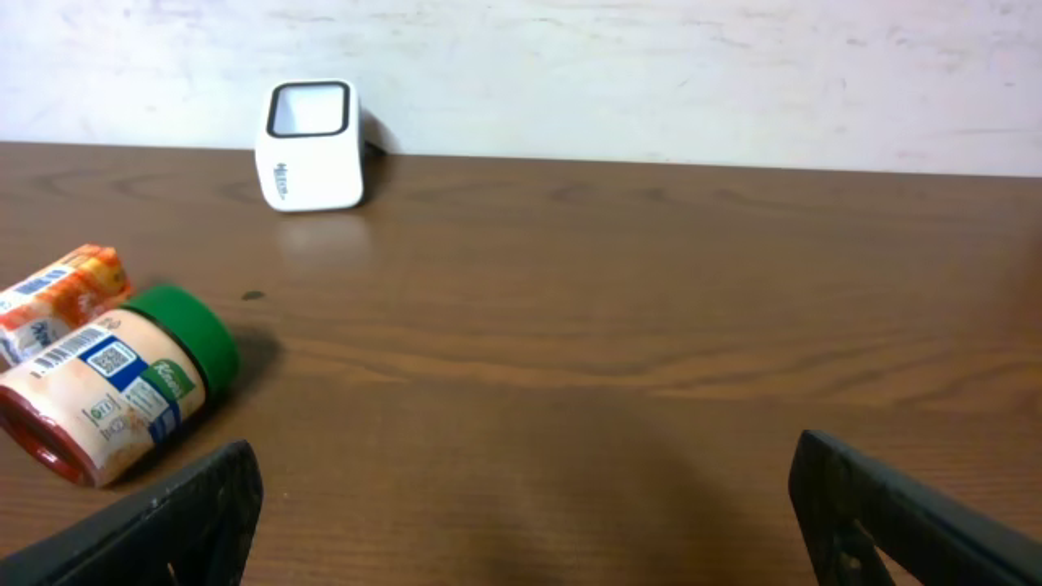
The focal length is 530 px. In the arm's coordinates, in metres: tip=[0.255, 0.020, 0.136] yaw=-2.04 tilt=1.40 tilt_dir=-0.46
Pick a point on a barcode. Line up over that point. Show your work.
Barcode: at (88, 336)
Where the gripper would land: below the image
Error right in the image ≈ -0.197 m
Error up in the image ≈ 0.125 m
Image right, in the arm's axes = (cos(yaw), sin(yaw)) = (cos(-2.04), sin(-2.04)) = (-0.452, -0.892)
Image up, in the arm's axes = (-sin(yaw), cos(yaw)) = (0.892, -0.452)
Move = error right * image right + error up * image up = -0.197 * (-0.452, -0.892) + 0.125 * (0.892, -0.452) = (0.201, 0.119) m
New position = tip + move = (0.255, 0.020) + (0.201, 0.119) = (0.456, 0.139) m
Distance to move = sqrt(0.201^2 + 0.119^2) = 0.234 m
Lined up before the move (within 0.02 m)? 0.234 >= 0.02, so no
